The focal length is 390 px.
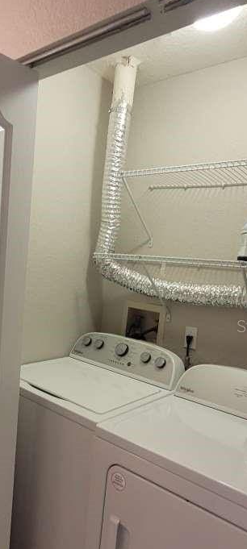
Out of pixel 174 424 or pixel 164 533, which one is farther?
pixel 174 424

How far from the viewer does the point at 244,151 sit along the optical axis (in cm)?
199

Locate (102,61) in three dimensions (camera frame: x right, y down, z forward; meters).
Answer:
(-0.11, -1.07, 2.16)

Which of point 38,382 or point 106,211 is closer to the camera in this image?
point 38,382

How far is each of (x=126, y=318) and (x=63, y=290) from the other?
428 mm

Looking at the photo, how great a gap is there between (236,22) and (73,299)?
1.45 metres

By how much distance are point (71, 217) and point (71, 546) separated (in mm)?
1561

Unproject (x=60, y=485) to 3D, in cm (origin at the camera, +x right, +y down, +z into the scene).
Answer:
(-24, 82, 141)

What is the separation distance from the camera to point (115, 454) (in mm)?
1193

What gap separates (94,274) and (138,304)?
326 millimetres

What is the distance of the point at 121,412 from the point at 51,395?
1.02ft

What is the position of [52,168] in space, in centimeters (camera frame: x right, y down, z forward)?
(-36, -52, 203)

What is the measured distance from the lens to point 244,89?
202cm

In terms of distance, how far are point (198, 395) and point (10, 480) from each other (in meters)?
0.84

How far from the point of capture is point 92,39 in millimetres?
1127

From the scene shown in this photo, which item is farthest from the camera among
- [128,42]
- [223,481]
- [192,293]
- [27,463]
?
[192,293]

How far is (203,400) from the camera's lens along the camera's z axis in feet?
5.34

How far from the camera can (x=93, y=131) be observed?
227cm

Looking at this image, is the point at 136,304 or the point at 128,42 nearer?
the point at 128,42

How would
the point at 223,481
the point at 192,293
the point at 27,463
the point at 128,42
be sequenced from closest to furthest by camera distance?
the point at 223,481 < the point at 128,42 < the point at 27,463 < the point at 192,293

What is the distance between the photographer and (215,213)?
2.05m

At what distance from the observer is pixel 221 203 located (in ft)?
6.68

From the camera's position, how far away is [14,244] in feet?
4.33
